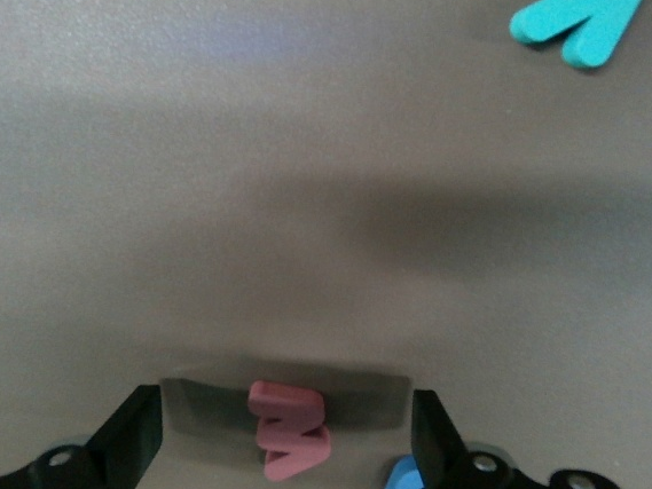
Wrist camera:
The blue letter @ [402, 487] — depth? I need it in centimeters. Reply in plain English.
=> The camera is separated from the blue letter @ [402, 487] by 15.3 centimetres.
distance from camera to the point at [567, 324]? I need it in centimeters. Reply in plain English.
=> From the viewpoint of this photo, the point at [567, 324] is 14.4 centimetres away.
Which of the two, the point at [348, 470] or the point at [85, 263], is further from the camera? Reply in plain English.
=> Checking the point at [348, 470] against the point at [85, 263], the farther from the camera turns out to be the point at [348, 470].
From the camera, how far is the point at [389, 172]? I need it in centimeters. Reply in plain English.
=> Along the camera's viewing axis, the point at [389, 172] is 12.8 centimetres out.
